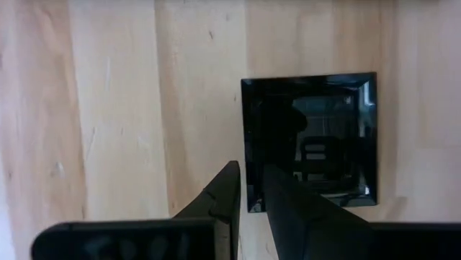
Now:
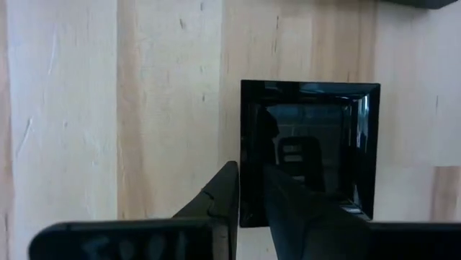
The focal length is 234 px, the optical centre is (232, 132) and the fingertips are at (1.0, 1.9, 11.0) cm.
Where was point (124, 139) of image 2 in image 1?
[169, 140]
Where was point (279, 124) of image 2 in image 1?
[308, 117]
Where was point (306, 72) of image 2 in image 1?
[329, 65]
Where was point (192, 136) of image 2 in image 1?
[226, 133]
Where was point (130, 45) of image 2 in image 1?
[168, 58]
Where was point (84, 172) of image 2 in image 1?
[139, 170]
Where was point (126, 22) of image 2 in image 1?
[163, 39]
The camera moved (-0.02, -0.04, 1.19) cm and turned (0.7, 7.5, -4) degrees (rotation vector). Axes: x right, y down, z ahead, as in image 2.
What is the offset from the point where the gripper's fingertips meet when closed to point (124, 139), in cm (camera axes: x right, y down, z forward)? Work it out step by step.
Match in image 1: (169, 140)
Lens distortion: small
Without the rotation = (169, 140) rotated by (-0.7, -7.5, 4) degrees = (134, 138)
Shift in x = 134 - 124 = 10 px
Pixels from centre = 134 - 232 = -98 px
Depth = (focal length * move right - pixels from centre * move ahead) / shift = (234 * (-0.02) - (-98) * 1.19) / 10 = (-4.68 - (-116.62)) / 10 = 111.94 / 10 = 11.2 cm
Right of the camera = (x - centre x) * depth / focal length = (124 - 232) * 11.2 / 234 = -5.2 cm
Down from the camera = (y - centre y) * depth / focal length = (139 - 132) * 11.2 / 234 = 0.3 cm
From the fingertips = (right, down, depth) - fingertips = (-5.2, 0.3, 11.2) - (1.0, 1.9, 11.0) = (-6.2, -1.6, 0.2) cm
If I closed now, would that point be between the fingertips? no
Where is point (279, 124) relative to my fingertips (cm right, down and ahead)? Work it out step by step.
Match in image 1: (308, 117)
Lens distortion: small
Without the rotation = (308, 117) rotated by (-0.7, -7.5, 4) degrees = (276, 124)
Shift in x = 276 - 279 = -3 px, too small to triangulate
Depth: about 10.3 cm
Right of the camera = (x - centre x) * depth / focal length = (279 - 232) * 10.3 / 234 = 2.1 cm
Down from the camera = (y - centre y) * depth / focal length = (124 - 132) * 10.3 / 234 = -0.4 cm
From the fingertips = (right, down, depth) - fingertips = (2.1, -0.4, 10.3) - (1.0, 1.9, 11.0) = (1.1, -2.3, -0.7) cm
If I closed now, would that point be between the fingertips? no
